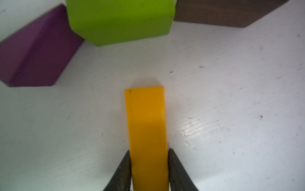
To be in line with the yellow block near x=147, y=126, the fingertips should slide 0.003 m to the left.
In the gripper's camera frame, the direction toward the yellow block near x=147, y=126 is up.
